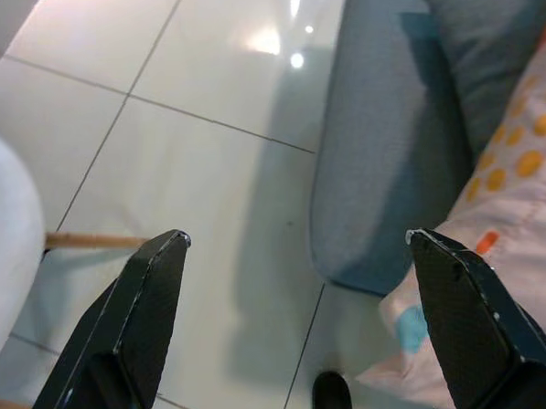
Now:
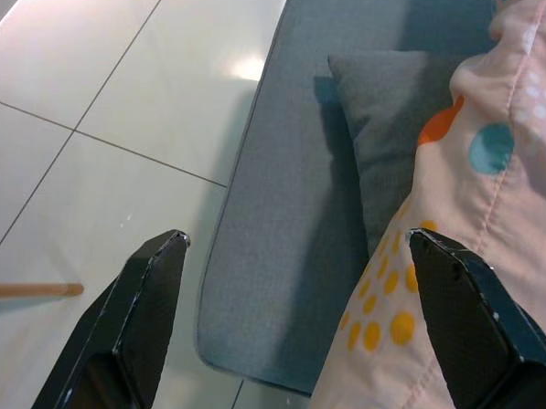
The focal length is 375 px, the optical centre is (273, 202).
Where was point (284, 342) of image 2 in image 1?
[399, 255]
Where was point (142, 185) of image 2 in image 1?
[199, 145]
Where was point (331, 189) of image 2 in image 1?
[428, 116]
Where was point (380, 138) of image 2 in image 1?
[489, 57]
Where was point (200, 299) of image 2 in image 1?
[311, 223]
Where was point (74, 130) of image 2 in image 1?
[128, 94]
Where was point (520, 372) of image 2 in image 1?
on the gripper
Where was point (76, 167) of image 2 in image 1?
[134, 130]
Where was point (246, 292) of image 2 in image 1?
[358, 212]
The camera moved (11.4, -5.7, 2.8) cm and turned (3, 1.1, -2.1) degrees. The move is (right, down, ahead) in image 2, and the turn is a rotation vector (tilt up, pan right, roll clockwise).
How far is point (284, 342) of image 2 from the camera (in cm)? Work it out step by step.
Same point in image 1: (399, 255)
Lens distortion: small
Without the rotation = (399, 255) rotated by (-3, -1.1, 2.1) degrees = (390, 279)
Parallax in x = 390 - 284 = 106 px
Pixels from centre = 390 - 273 = 117 px
Depth = (focal length · move right - pixels from centre · move ahead) / parallax = (375 · 11.4 - 117 · 2.8) / 106 = (4275 - 327.6) / 106 = 3947.4 / 106 = 37.2 cm
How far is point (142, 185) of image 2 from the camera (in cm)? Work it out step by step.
Same point in image 1: (199, 145)
Lens distortion: small
Without the rotation = (199, 145) rotated by (-3, -1.1, 2.1) degrees = (194, 162)
Parallax in x = 194 - 142 = 52 px
Pixels from centre = 194 - 273 = -79 px
Depth = (focal length · move right - pixels from centre · move ahead) / parallax = (375 · 11.4 - (-79) · 2.8) / 52 = (4275 - (-221.2)) / 52 = 4496.2 / 52 = 86.5 cm
